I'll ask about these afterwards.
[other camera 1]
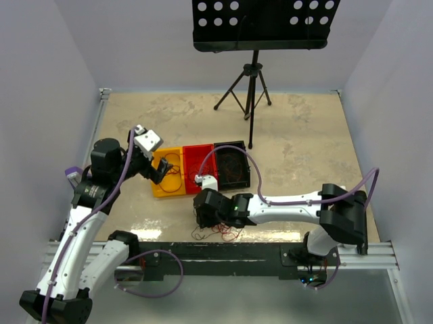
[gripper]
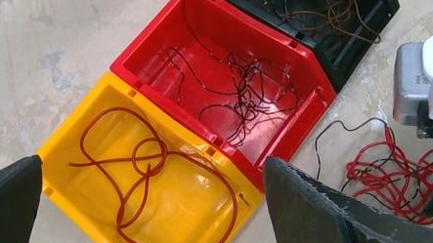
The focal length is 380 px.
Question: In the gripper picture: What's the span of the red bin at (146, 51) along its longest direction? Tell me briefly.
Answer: close to 0.180 metres

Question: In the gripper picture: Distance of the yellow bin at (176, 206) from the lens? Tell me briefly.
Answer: Approximately 0.376 metres.

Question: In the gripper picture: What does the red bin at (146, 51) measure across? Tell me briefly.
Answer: Approximately 0.118 metres.

